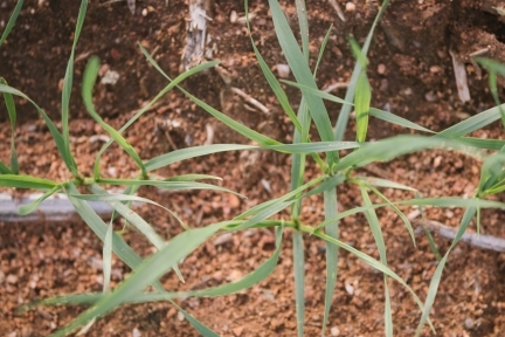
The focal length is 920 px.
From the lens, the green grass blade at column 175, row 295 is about 379 millimeters away.
